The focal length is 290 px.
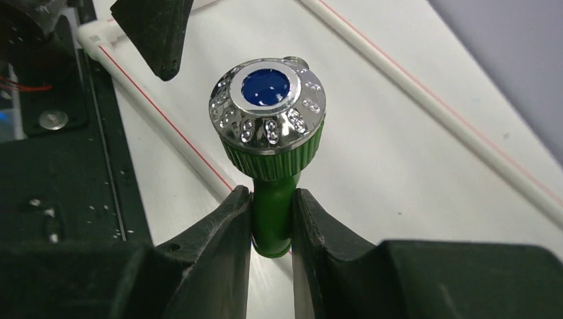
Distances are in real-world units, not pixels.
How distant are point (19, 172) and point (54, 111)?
3.35 inches

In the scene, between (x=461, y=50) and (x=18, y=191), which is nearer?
(x=18, y=191)

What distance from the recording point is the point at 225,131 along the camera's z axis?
93 millimetres

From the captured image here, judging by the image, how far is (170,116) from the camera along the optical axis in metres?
0.40

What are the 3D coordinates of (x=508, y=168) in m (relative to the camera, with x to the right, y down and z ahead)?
(0.391, 0.015, 0.505)

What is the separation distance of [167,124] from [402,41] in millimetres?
495

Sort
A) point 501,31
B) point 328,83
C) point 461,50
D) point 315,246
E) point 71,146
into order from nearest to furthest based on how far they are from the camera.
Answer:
point 315,246 → point 71,146 → point 328,83 → point 501,31 → point 461,50

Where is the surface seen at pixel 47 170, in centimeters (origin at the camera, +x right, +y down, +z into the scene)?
(-27.8, 1.3, 34.1)

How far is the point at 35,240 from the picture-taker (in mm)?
309

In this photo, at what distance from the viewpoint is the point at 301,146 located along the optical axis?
95 mm

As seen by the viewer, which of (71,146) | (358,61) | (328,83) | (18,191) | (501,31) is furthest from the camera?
(501,31)

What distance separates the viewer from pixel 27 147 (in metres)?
0.35

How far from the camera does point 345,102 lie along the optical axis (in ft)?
1.62

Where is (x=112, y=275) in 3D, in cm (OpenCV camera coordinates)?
(-1.8, 1.3, 3.1)

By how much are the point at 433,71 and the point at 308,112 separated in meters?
0.59

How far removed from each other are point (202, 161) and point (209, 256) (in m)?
0.32

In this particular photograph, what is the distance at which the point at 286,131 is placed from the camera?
92 mm

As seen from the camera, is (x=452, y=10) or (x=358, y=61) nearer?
(x=358, y=61)

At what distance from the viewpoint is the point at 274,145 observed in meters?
0.09

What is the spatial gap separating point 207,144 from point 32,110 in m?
0.22

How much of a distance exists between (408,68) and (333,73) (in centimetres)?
16.4

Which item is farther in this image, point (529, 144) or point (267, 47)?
point (529, 144)

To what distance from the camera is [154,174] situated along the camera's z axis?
0.37 metres
